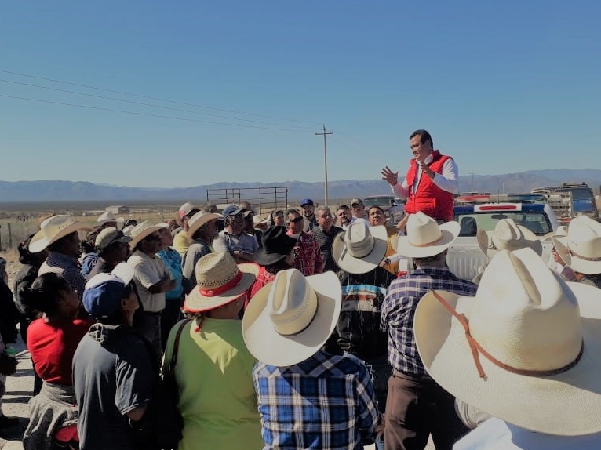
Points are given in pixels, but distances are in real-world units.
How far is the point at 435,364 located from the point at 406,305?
4.92 feet

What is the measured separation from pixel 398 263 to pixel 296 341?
4029 millimetres

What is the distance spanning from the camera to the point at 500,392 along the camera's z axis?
1341 millimetres

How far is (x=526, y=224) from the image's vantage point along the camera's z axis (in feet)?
25.2

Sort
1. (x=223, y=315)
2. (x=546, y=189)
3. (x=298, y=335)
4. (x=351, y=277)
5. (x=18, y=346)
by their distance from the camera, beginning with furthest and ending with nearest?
1. (x=546, y=189)
2. (x=18, y=346)
3. (x=351, y=277)
4. (x=223, y=315)
5. (x=298, y=335)

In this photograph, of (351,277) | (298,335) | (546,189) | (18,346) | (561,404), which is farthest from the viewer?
(546,189)

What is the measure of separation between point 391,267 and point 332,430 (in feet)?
11.6

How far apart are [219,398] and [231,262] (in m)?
0.80

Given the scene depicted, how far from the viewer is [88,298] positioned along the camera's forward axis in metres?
2.69

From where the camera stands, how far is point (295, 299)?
2.34 m

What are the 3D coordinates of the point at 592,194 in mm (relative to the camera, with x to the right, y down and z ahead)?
(12224, -1255, 20024)

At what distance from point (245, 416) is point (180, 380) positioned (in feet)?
1.34

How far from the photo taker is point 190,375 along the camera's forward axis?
262 cm

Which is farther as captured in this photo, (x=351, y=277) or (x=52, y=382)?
(x=351, y=277)

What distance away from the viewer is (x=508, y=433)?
4.33 ft

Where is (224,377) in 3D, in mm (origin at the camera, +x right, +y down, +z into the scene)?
(-401, 811, 2575)

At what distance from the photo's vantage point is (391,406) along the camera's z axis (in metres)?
3.11

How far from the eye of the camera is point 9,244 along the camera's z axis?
97.4ft

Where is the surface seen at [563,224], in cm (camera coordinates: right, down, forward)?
(601, 0, 1093)

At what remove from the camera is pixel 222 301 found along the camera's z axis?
2.76 metres

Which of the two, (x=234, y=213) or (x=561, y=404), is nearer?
(x=561, y=404)

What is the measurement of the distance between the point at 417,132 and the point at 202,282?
331 cm
